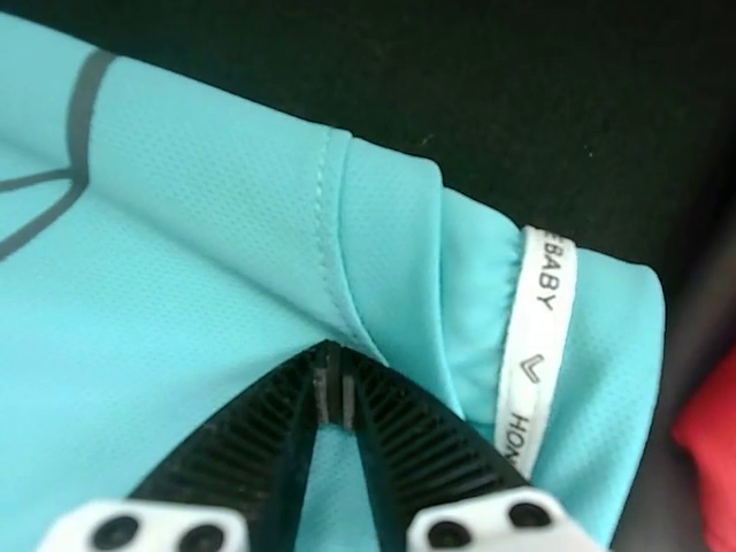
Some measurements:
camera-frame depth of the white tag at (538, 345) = 11 centimeters
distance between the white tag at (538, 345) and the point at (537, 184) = 4 centimeters
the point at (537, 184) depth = 12 centimeters
